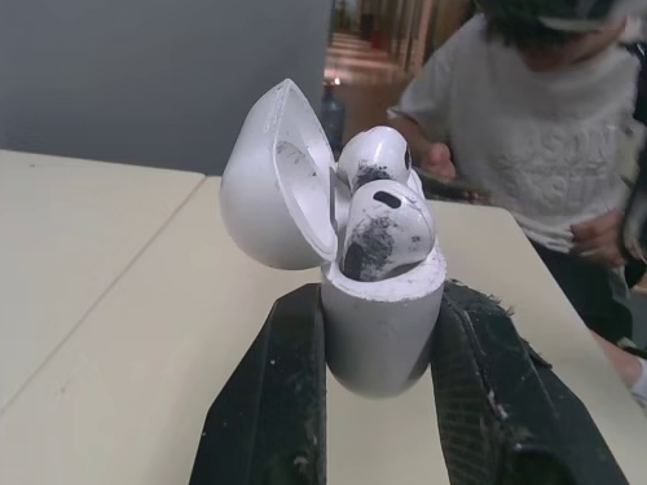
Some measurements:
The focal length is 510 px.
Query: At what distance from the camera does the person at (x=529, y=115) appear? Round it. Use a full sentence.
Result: In camera coordinates, the person at (x=529, y=115) has a depth of 36 inches.
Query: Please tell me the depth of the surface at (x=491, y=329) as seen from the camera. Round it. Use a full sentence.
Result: The camera sees the surface at (x=491, y=329) at a depth of 3 inches.
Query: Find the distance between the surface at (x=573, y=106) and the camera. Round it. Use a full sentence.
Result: The estimated depth of the surface at (x=573, y=106) from the camera is 36 inches.
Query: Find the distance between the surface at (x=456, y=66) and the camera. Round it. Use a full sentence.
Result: The range from the camera to the surface at (x=456, y=66) is 37 inches.
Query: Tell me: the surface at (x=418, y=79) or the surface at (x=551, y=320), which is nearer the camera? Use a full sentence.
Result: For the surface at (x=418, y=79) versus the surface at (x=551, y=320), closer to the camera is the surface at (x=551, y=320).
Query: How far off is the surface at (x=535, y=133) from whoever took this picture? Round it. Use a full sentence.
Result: The surface at (x=535, y=133) lies at roughly 36 inches from the camera.
